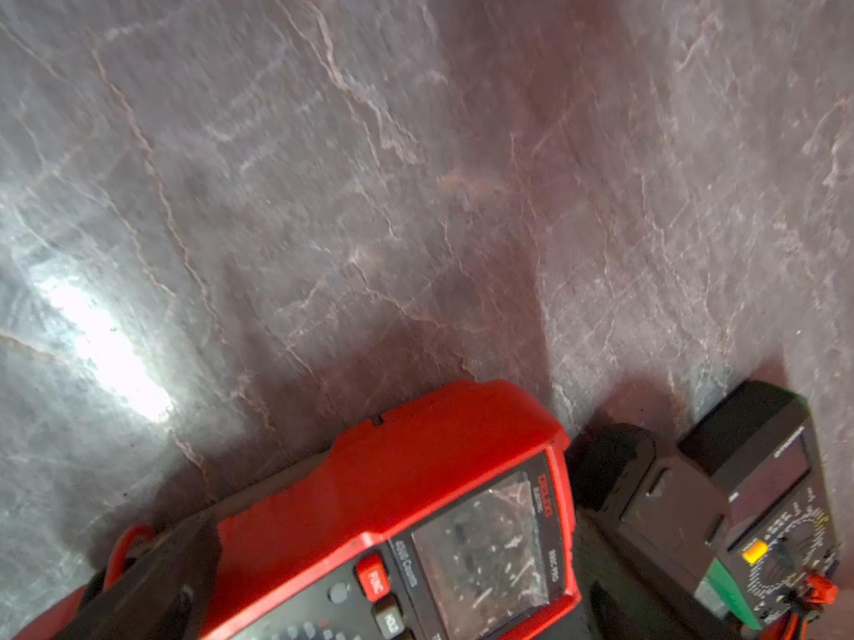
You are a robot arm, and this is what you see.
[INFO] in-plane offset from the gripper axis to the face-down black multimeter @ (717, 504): right: 14 centimetres and down: 5 centimetres
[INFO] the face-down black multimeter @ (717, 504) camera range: 16 centimetres
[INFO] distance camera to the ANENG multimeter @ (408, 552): 10 centimetres
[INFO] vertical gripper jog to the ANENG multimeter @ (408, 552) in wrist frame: down: 1 centimetre
